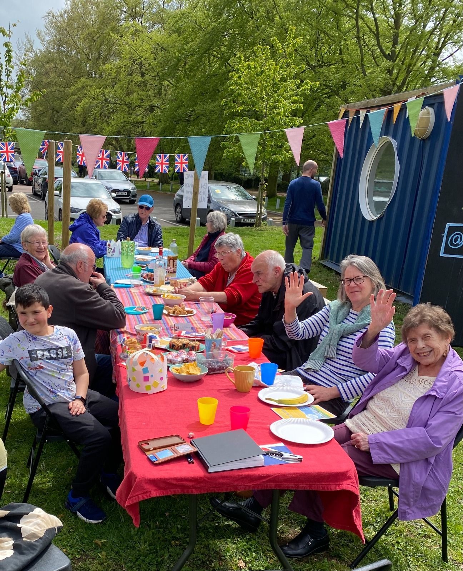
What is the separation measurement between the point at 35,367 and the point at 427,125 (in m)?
5.89

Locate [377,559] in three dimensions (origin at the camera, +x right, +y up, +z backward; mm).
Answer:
(784, -1476, -2504)

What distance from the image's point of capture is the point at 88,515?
2.60 meters

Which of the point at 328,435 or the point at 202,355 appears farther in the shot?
the point at 202,355

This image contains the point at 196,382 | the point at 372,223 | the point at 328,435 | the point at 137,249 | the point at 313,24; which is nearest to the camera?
the point at 328,435

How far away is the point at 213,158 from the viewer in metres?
22.6

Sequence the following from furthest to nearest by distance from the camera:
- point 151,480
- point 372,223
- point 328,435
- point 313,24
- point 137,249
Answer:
point 313,24 > point 372,223 > point 137,249 > point 328,435 > point 151,480

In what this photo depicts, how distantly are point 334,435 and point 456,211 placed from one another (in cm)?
360

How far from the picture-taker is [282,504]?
288 cm

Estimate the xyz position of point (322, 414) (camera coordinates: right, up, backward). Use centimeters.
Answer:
(44, -63, -225)

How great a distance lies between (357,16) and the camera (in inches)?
613

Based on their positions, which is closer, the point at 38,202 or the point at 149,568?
the point at 149,568

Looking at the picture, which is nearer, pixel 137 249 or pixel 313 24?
pixel 137 249

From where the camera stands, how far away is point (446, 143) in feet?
16.8

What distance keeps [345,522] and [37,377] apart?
1.82 metres

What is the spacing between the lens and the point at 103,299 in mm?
3127

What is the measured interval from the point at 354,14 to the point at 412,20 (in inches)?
77.8

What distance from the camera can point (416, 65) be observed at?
614 inches

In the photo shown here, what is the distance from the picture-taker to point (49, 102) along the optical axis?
31656mm

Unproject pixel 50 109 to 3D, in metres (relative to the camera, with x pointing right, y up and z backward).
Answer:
(-12.49, 12.14, -32.09)

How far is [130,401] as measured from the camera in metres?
2.25

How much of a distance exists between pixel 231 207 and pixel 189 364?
461 inches

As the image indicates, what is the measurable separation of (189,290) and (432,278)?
10.0 feet
